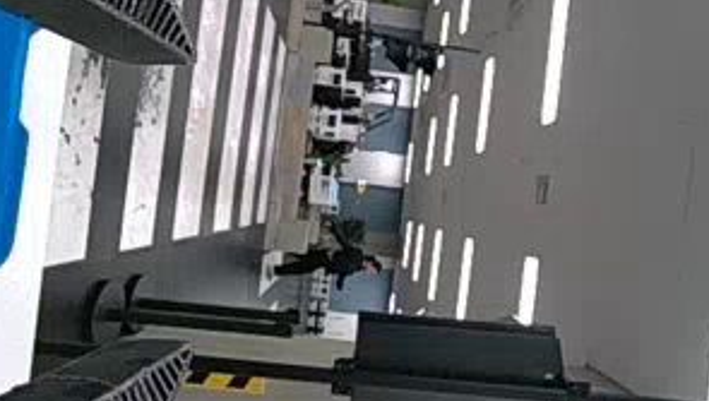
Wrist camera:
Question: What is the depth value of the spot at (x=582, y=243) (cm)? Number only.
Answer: 340.0

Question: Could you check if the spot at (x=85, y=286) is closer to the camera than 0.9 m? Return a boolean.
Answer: False

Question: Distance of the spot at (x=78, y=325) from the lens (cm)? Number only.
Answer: 221.6

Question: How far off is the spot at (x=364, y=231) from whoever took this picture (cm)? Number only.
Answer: 1113.2

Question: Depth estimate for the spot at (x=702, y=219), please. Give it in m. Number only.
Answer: 2.257

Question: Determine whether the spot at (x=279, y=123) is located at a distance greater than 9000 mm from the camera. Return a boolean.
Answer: False

